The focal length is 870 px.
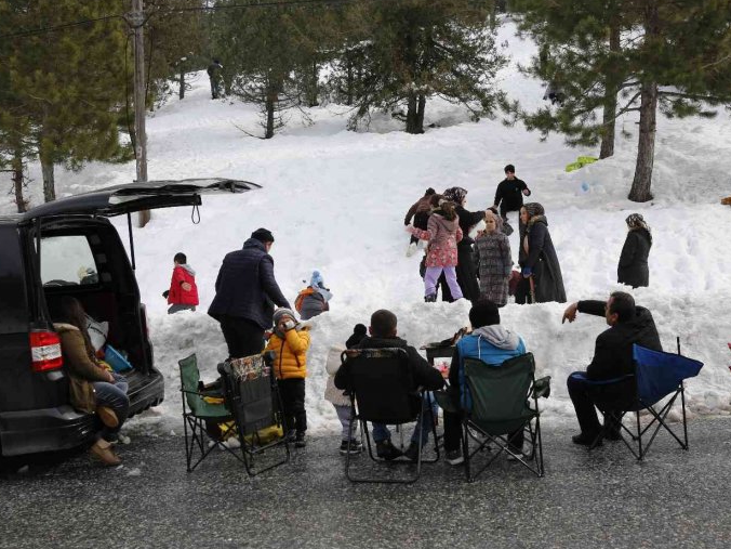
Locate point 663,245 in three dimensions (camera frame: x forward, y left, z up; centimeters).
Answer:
(1715, -587, 57)

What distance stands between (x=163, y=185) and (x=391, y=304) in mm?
3407

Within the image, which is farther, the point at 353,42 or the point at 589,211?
the point at 353,42

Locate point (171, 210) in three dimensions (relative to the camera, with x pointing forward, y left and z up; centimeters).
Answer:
(2378, 527, 173)

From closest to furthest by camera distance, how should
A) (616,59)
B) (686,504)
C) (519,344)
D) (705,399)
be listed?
(686,504) → (519,344) → (705,399) → (616,59)

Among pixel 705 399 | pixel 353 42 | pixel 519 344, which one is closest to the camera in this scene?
pixel 519 344

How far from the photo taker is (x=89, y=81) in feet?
87.0

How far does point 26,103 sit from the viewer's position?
26.9m

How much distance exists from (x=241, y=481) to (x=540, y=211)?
5978 millimetres

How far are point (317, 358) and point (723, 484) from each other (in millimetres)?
4396

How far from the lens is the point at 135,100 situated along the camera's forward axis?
22.5 meters

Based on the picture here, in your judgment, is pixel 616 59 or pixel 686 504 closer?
pixel 686 504

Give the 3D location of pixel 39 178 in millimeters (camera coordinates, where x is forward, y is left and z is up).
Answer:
(35955, 13374, 3944)

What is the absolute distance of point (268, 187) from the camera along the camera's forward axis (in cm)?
2457

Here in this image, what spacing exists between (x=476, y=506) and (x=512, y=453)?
67 centimetres

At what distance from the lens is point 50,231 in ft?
25.2

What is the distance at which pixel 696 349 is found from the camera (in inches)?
348

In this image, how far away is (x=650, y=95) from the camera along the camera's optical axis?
64.8 feet

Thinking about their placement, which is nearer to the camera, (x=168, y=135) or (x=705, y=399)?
(x=705, y=399)

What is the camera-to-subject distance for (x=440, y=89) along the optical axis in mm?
29830

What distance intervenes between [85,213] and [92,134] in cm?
2065

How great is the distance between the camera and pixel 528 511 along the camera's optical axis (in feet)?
18.3

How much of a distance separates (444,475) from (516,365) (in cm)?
101
